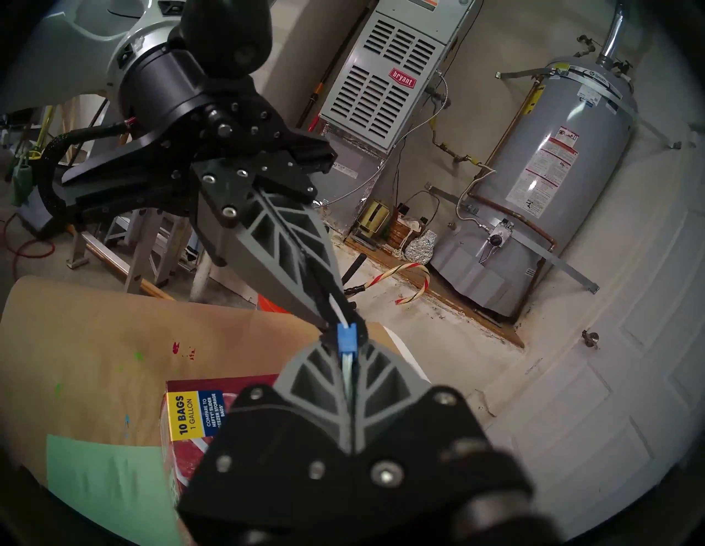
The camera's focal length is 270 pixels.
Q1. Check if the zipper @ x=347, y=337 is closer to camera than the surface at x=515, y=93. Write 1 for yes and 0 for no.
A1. 1

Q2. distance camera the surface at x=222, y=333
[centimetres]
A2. About 26.8 centimetres.

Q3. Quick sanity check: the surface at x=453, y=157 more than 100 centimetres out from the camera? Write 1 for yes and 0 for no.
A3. 1

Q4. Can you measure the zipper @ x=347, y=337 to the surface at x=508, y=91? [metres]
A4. roughly 2.131 metres

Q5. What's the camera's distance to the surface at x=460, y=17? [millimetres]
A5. 899 millimetres, roughly.

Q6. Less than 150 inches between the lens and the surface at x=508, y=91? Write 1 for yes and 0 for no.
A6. 1

